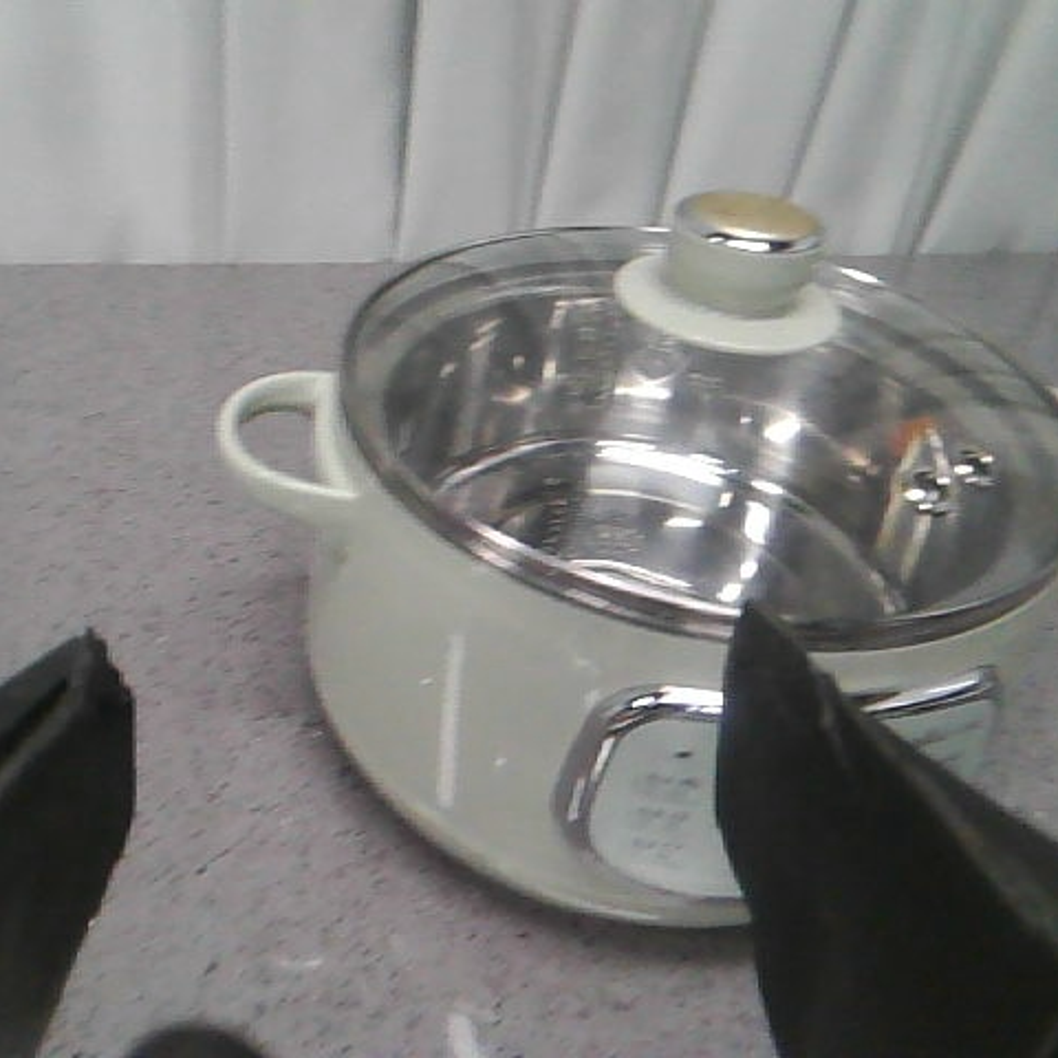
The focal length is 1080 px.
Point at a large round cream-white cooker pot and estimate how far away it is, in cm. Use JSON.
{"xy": [477, 728], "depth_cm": 30.1}
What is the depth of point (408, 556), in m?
0.296
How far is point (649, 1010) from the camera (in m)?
0.323
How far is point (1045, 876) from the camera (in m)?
0.072
